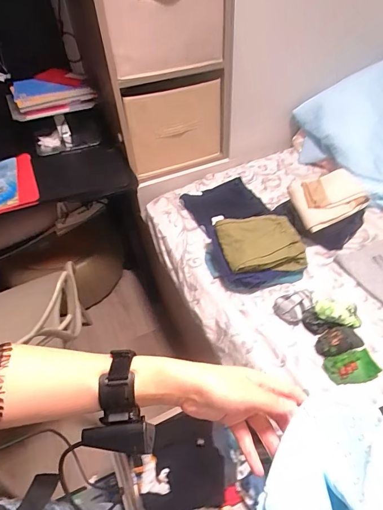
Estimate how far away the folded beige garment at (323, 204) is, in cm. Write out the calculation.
Opposite edges: (297, 213), (361, 183)
True size ≈ 22.1 cm
Size in the image = sqrt((361 - 297)^2 + (213 - 183)^2) = 71 px
Focal length ≈ 350 px
Depth = focal length * true size / size in the image = 350 * 22.1 / 71 = 108.9 cm
